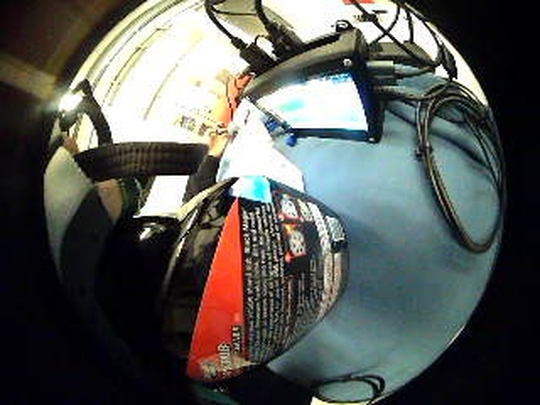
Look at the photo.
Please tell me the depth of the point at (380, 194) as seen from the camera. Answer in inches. Its depth is about 3.8 in.
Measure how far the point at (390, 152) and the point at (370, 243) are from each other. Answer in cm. I'd say 8.9 cm.
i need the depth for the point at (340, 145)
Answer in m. 0.139 m or so.
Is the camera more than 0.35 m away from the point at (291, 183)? nope
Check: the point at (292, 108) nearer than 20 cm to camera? yep
